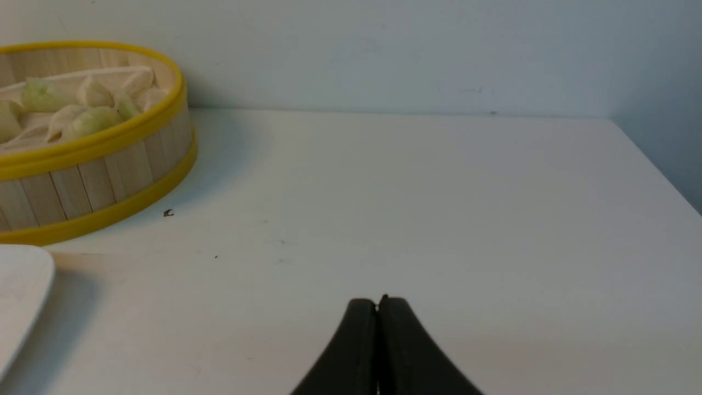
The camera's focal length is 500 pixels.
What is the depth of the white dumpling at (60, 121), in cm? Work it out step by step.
Real size ≈ 3.9 cm
Edge pixels: (46, 137), (77, 105)
Size in pixels = sqrt((77 - 46)^2 + (137 - 105)^2) = 45 px
Depth = focal length * real size / size in pixels = 500 * 3.9 / 45 = 43.3 cm
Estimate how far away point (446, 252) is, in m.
0.369
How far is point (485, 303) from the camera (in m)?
0.325
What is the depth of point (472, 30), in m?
0.524
